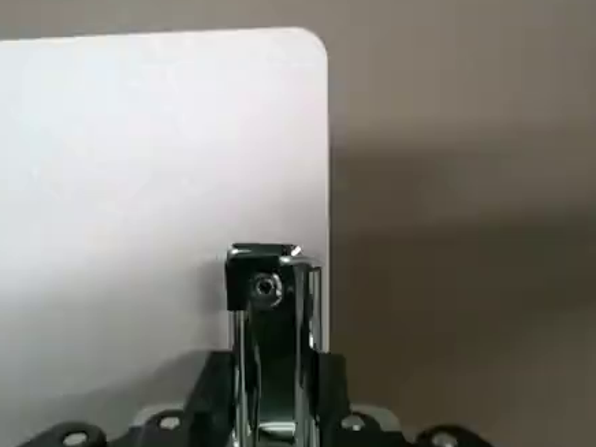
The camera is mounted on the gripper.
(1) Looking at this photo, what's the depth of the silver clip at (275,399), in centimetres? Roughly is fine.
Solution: ~14 centimetres
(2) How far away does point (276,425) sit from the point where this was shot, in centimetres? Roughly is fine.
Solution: ~15 centimetres
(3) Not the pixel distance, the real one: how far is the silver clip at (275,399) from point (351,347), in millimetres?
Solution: ~356 millimetres
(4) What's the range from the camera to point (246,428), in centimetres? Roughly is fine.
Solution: ~14 centimetres
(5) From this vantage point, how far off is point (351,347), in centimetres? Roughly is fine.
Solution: ~49 centimetres
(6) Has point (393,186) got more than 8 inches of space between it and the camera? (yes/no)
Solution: Yes
